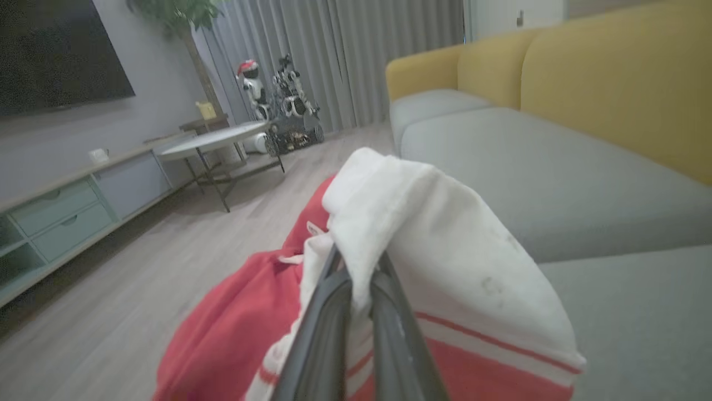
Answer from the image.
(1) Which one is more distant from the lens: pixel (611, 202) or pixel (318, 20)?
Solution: pixel (318, 20)
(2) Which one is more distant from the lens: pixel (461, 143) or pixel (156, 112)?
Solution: pixel (156, 112)
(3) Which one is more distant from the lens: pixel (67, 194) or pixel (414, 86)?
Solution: pixel (414, 86)
